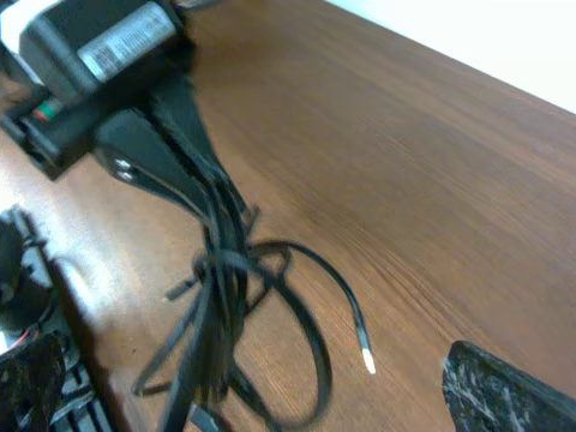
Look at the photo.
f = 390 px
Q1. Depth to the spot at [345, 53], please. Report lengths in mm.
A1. 750 mm from the camera.

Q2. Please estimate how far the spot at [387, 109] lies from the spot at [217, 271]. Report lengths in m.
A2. The distance is about 0.554 m.

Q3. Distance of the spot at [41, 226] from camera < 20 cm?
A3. No

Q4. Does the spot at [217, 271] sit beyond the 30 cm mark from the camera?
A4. No

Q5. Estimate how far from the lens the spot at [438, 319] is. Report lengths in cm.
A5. Depth: 43.7 cm.

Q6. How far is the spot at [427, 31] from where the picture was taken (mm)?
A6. 728 mm.

